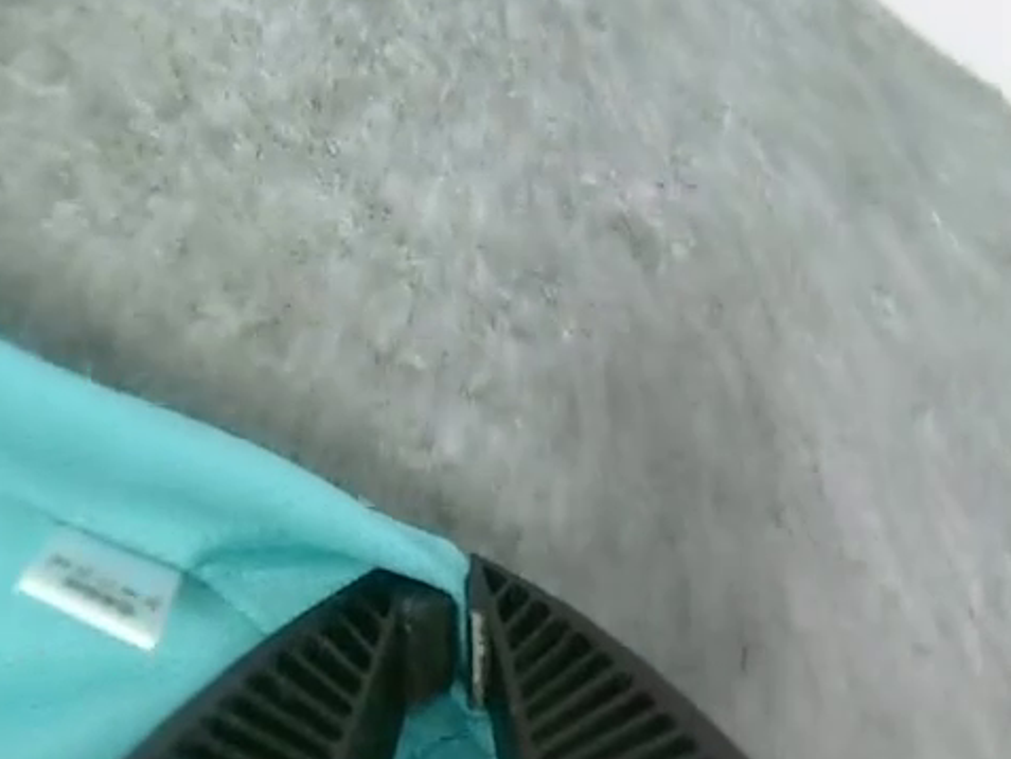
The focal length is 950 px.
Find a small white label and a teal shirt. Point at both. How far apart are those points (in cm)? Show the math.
Small white label: at (94, 590), depth: about 12.0 cm
Teal shirt: at (7, 531), depth: about 11.8 cm
Offset across the image: about 1.2 cm
Depth offset = 12.0 - 11.8 = 0.2 cm
Straight-line distance = sqrt(offset across the image^2 + depth offset^2) = sqrt(1.2^2 + 0.2^2) = 1.2 cm
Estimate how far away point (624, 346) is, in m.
0.174
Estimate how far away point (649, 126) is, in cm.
18.9
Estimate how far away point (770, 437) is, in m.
0.183
